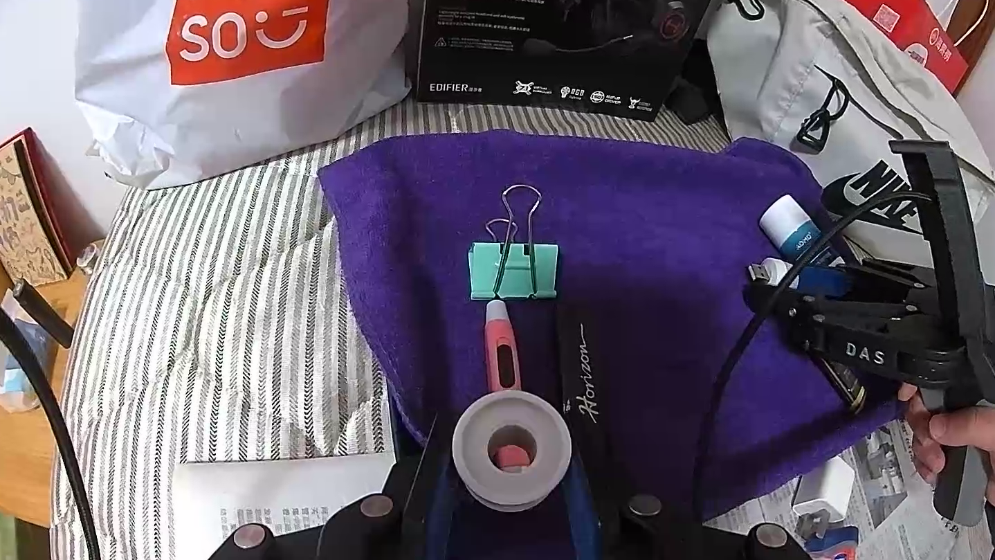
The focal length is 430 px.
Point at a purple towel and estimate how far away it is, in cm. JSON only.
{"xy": [659, 234], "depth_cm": 25.0}
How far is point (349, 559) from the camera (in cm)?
6.3
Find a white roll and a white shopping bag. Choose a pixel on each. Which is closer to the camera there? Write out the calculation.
White roll: pixel (501, 418), depth ≈ 10.2 cm
White shopping bag: pixel (243, 3), depth ≈ 12.5 cm
Comparison: 10.2 < 12.5
Closer to the camera: white roll
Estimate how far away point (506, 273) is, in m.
0.200
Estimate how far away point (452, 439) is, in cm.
10.3
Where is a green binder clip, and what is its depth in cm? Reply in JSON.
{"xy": [508, 268], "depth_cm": 19.9}
